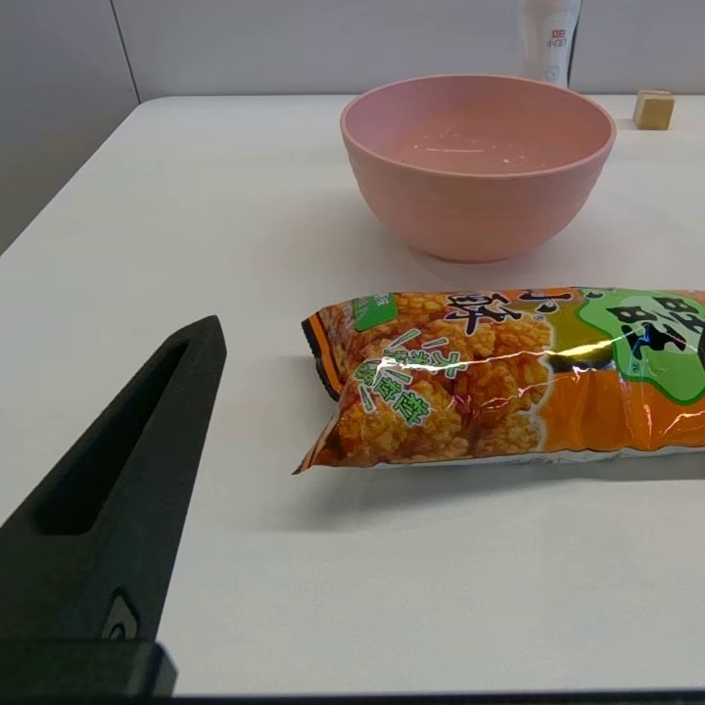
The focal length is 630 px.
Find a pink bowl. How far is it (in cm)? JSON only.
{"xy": [477, 148], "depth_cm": 41.4}
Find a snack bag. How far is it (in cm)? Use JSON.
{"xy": [546, 375], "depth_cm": 23.3}
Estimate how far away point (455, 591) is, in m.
0.214
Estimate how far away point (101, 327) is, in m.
0.325
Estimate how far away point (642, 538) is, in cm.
22.9
